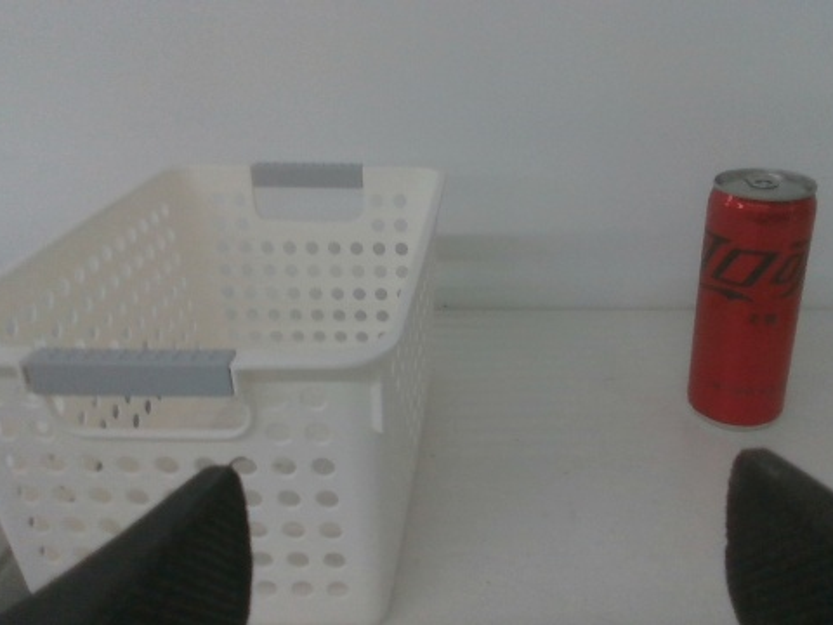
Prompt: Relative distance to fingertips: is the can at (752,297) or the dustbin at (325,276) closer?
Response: the can

